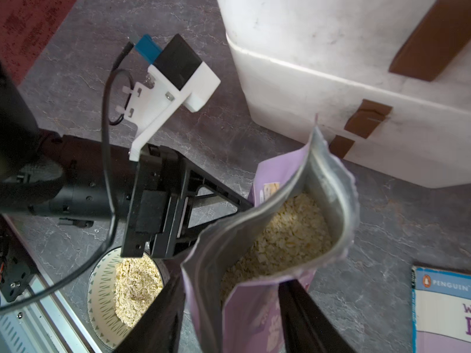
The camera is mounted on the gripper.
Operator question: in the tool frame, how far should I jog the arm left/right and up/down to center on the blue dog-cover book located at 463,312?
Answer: You'd move 0.252 m to the right and 0.133 m down.
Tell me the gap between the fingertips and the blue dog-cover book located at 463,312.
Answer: Something like 0.293 m.
